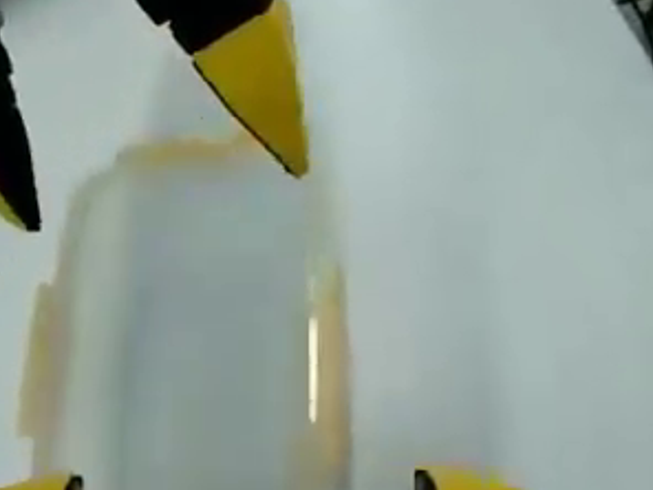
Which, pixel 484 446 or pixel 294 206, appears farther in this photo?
pixel 294 206

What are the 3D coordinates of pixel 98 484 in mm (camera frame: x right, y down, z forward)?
(-109, 120, 190)

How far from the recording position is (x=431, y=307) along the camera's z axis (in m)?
0.215

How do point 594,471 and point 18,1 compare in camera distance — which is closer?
point 594,471

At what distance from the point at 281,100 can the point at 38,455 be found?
0.730 feet

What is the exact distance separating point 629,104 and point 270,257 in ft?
0.827

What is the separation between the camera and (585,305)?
0.676 feet

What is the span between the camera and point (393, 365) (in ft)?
0.673

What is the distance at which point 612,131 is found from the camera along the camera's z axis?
245mm

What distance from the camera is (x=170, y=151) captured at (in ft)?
0.885

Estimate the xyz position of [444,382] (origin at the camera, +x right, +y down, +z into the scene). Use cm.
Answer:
(5.4, 6.0, 19.9)

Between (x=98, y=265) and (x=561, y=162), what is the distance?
0.268 metres

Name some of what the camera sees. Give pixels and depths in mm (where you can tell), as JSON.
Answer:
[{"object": "white table", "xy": [526, 146], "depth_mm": 246}, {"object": "clear plastic container", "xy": [195, 358]}]

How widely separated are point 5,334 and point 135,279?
9.5cm

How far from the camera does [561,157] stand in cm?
24.1

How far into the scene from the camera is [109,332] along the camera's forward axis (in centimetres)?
22.4

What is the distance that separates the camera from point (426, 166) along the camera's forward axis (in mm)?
246

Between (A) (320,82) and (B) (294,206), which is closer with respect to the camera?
(B) (294,206)
